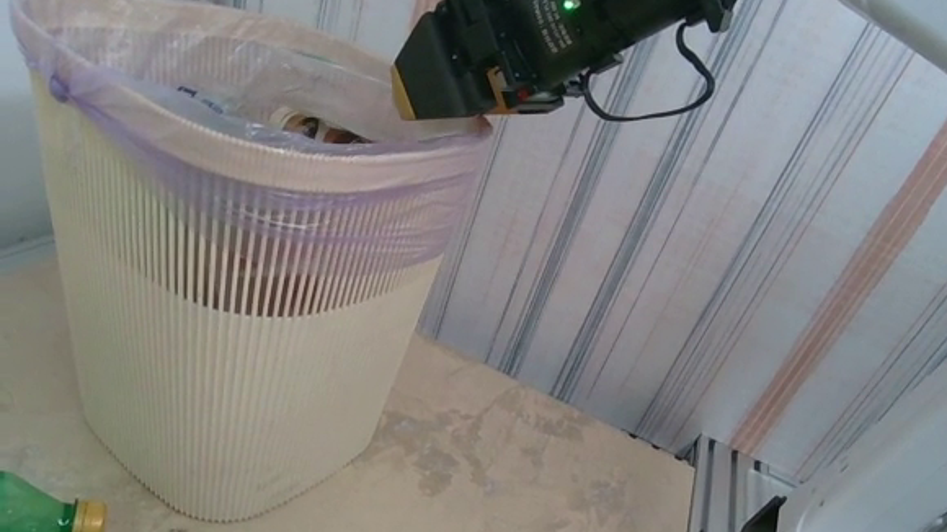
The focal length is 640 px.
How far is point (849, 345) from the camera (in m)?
0.680
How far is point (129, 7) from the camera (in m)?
0.422
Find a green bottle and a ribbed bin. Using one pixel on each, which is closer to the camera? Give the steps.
Green bottle: at (38, 519), depth ≈ 38.7 cm
Ribbed bin: at (248, 278), depth ≈ 34.4 cm
Compare the depths: 34.4 < 38.7
Answer: ribbed bin
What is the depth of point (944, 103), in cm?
56.4
